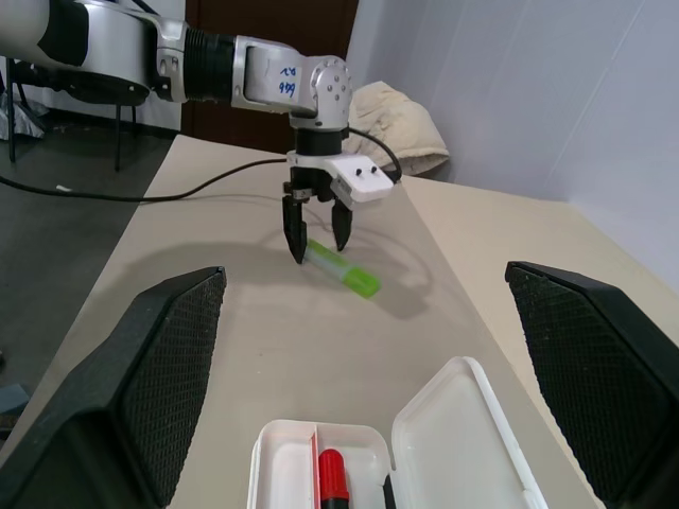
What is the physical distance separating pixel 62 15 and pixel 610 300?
337mm

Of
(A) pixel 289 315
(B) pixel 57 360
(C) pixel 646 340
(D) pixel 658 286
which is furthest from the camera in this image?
(D) pixel 658 286

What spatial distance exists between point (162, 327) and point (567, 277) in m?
0.08

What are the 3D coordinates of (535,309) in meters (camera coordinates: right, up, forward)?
(0.044, -0.012, 0.090)

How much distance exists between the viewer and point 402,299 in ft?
1.52

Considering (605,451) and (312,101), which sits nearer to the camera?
(605,451)

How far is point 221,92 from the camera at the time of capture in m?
0.34

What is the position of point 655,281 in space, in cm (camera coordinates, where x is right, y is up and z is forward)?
(52.9, -4.7, 67.9)

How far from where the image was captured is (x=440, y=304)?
472 mm

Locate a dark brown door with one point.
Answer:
[271,21]

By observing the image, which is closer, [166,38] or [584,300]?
[584,300]

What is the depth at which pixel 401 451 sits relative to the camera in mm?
279

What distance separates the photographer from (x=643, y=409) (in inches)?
2.37

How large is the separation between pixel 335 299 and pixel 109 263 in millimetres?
224

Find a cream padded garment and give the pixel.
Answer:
(392,119)

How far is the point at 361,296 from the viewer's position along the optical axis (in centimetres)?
45.1

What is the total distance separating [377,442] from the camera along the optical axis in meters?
0.30

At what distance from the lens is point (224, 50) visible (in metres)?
0.32
